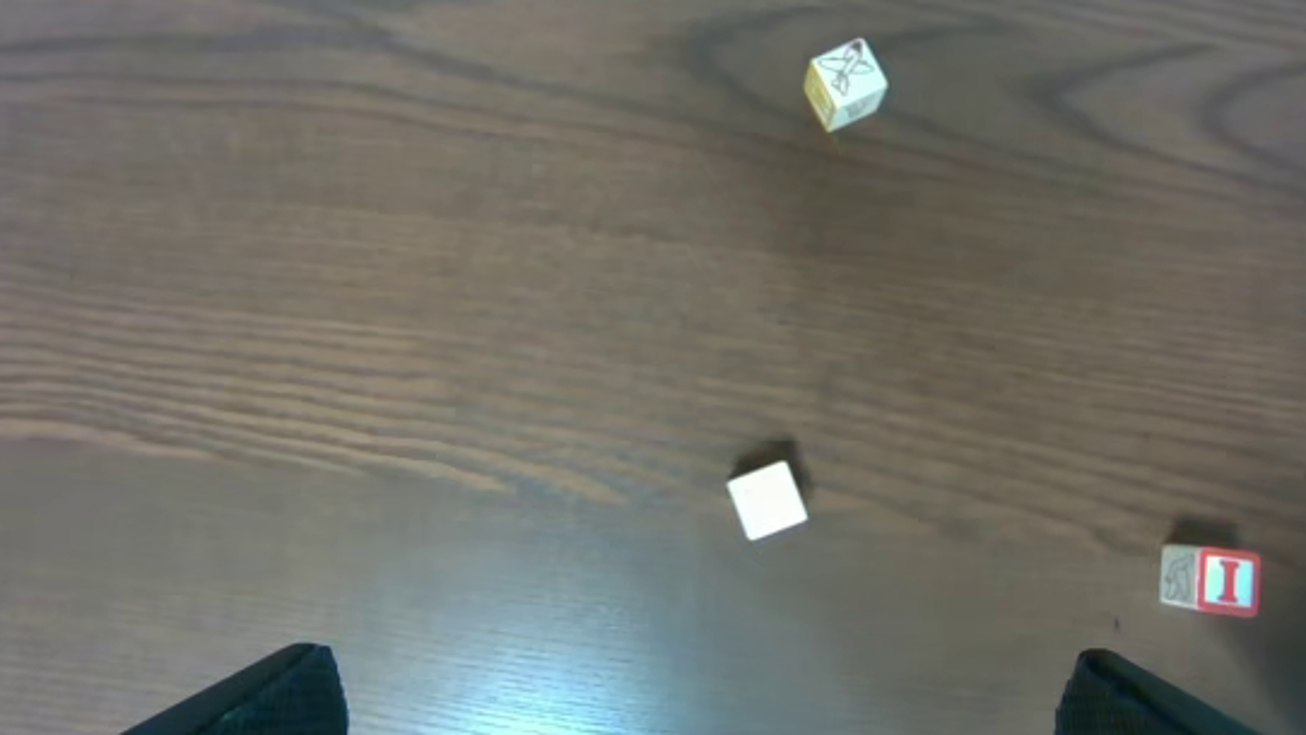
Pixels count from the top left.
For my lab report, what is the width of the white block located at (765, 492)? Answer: Approx. 31 mm.
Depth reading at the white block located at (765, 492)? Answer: Approx. 377 mm.
